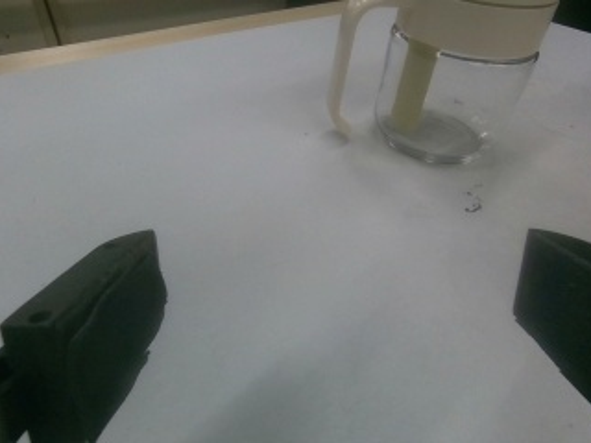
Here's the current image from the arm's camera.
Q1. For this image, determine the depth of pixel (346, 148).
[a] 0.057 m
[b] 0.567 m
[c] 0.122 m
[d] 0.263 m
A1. d

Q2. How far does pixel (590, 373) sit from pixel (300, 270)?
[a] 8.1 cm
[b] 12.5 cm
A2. b

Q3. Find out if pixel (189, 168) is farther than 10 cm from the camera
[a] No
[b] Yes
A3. b

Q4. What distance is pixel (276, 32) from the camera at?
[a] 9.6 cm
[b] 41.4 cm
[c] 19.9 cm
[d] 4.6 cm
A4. b

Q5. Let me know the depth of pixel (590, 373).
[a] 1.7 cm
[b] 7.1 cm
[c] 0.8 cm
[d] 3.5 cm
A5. b

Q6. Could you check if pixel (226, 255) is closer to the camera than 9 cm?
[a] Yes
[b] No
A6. b

